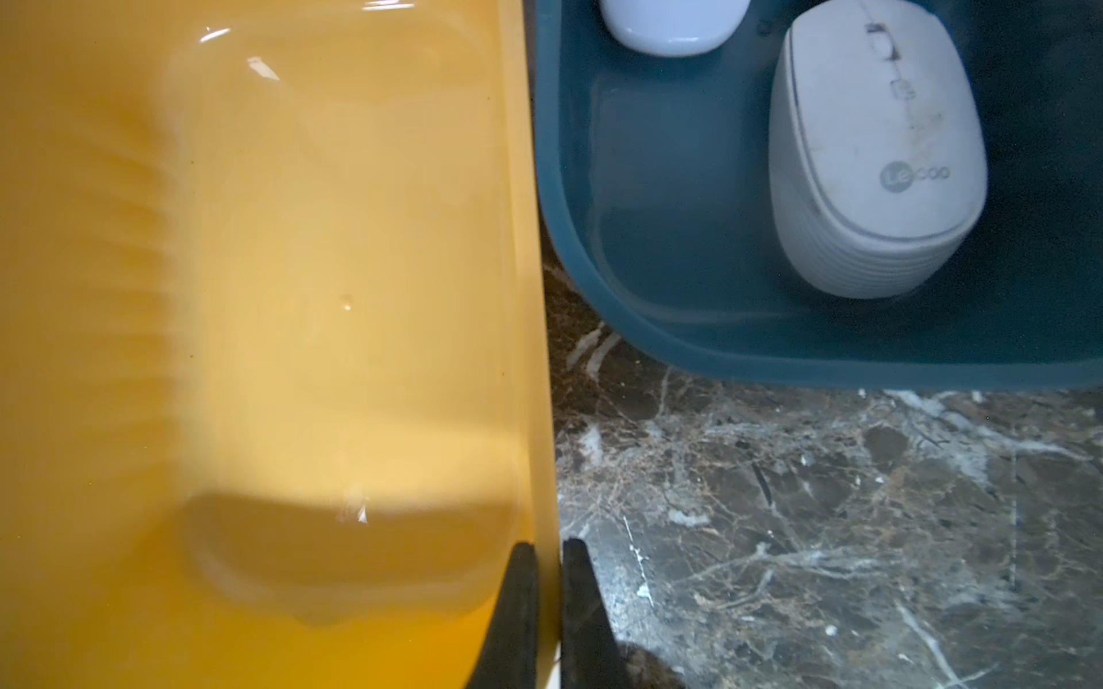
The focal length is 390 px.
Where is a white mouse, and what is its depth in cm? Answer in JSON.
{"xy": [660, 27], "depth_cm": 14.1}
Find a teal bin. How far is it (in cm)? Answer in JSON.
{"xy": [652, 178], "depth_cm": 15.2}
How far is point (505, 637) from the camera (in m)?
0.065
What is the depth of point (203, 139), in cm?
15.7
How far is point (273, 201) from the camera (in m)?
0.155
